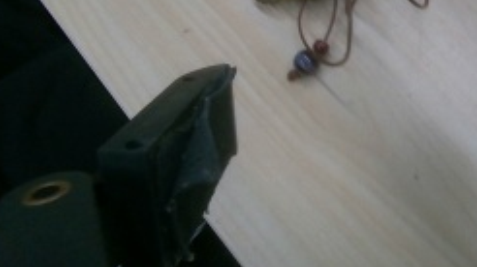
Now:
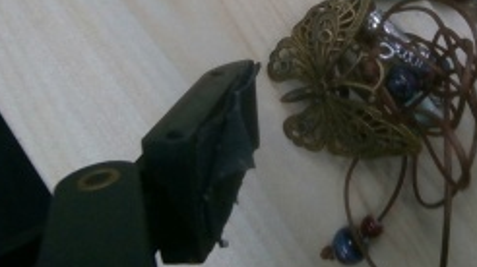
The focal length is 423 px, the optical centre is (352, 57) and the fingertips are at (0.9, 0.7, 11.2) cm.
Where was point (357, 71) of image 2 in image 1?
out of view
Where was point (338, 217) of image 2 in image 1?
[296, 47]
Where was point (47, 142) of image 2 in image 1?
[90, 35]
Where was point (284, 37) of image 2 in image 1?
out of view
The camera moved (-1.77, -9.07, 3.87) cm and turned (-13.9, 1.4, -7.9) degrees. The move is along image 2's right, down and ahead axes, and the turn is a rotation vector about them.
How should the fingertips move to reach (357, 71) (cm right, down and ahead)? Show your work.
In image 1: out of view, so can't triangulate
Depth by eye ≈ 11.0 cm
Right of the camera = (x − centre x) × depth ÷ focal length = (357 − 352) × 11.0 ÷ 423 = 0.1 cm
Down from the camera = (y − centre y) × depth ÷ focal length = (71 − 57) × 11.0 ÷ 423 = 0.4 cm
Offset = (right, down, depth) − fingertips = (0.1, 0.4, 11.0) − (0.9, 0.7, 11.2) = (-0.8, -0.3, -0.2) cm
Between the fingers? yes
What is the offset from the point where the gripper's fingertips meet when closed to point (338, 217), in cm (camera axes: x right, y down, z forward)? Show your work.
In image 1: (296, 47)
Lens distortion: small
With the camera's turn undone = (296, 47) rotated by (13.9, -1.4, 7.9) degrees = (292, -67)
Disparity in y = -67 − 217 = -284 px
Pixels from centre = -67 − 57 = -124 px
Depth = (focal length × move down − pixels from centre × move ahead) ÷ disparity = (423 × (-9.07) − (-124) × 3.87) ÷ (-284) = (-3836.61 − (-479.88)) ÷ (-284) = -3356.73 ÷ (-284) = 11.8 cm
Right of the camera = (x − centre x) × depth ÷ focal length = (338 − 352) × 11.8 ÷ 423 = -0.4 cm
Down from the camera = (y − centre y) × depth ÷ focal length = (217 − 57) × 11.8 ÷ 423 = 4.5 cm
Offset = (right, down, depth) − fingertips = (-0.4, 4.5, 11.8) − (0.9, 0.7, 11.2) = (-1.3, 3.8, 0.6) cm
Between the fingers? no
